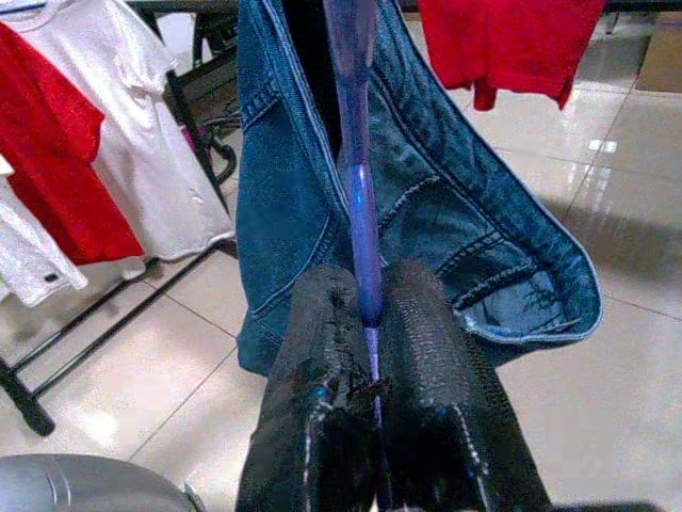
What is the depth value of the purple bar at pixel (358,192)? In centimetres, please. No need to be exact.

Close to 9 cm.

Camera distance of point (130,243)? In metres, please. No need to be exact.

It's roughly 1.14 m from the lens.

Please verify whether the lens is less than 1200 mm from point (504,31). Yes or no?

Yes.

